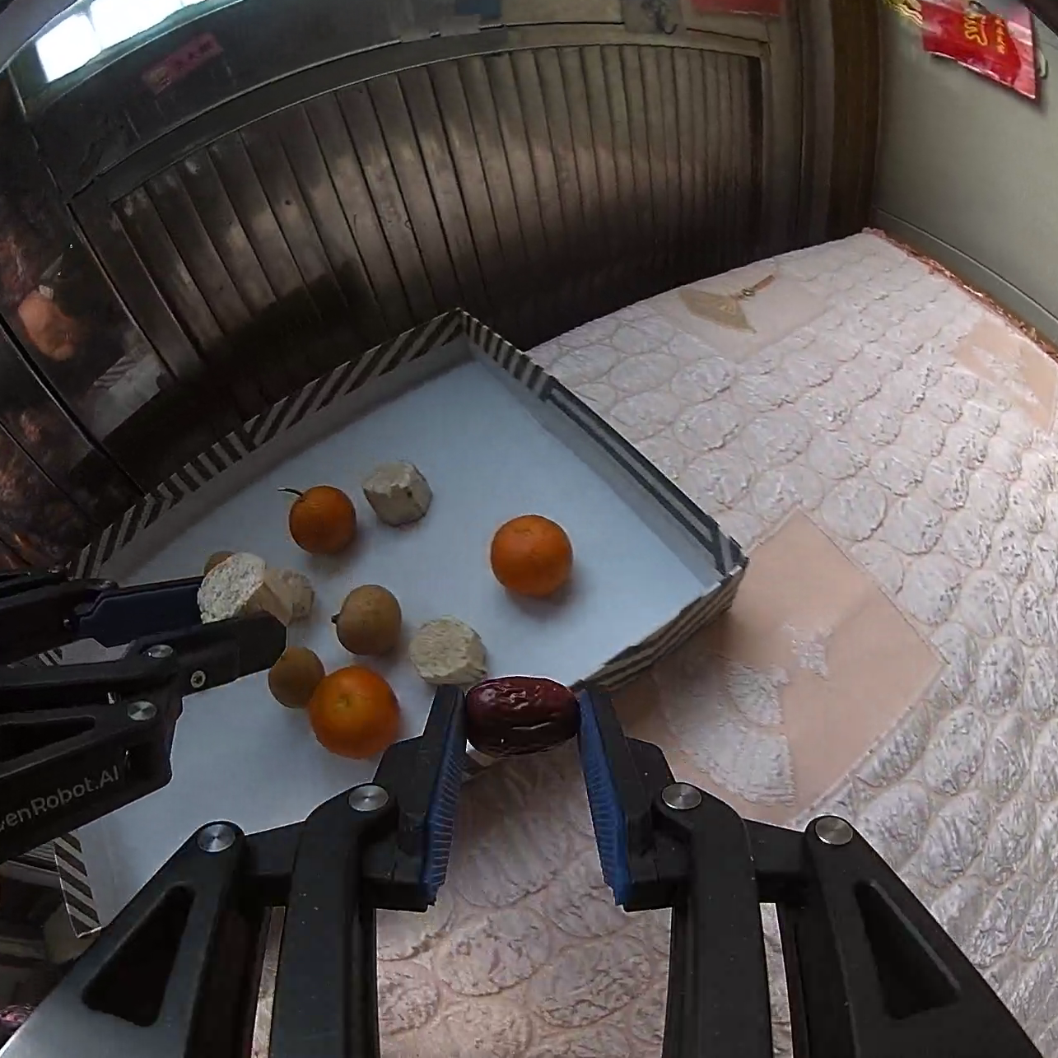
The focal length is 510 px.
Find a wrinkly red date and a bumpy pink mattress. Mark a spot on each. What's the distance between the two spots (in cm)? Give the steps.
Wrinkly red date: pixel (521, 715), depth ≈ 11.1 cm
Bumpy pink mattress: pixel (878, 564), depth ≈ 18.5 cm
Offset in the image plane ≈ 16.6 cm
Depth offset = 18.5 - 11.1 = 7.4 cm
Distance = √(offset in the image plane² + depth offset²) = √(16.6² + 7.4²) = 18.2 cm
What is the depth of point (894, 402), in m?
0.232
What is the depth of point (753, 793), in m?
0.152
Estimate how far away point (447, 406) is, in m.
0.279
